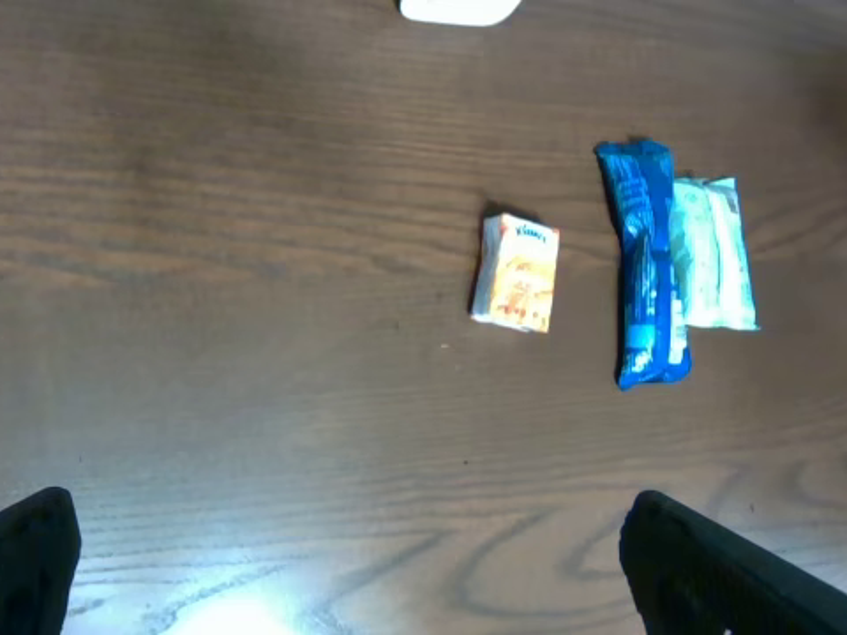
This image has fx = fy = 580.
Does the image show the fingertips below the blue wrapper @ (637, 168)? Yes.
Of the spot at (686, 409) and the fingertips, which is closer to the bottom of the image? The fingertips.
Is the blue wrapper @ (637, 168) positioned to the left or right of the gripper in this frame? Right.
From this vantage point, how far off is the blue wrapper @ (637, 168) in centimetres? 44.3 centimetres.
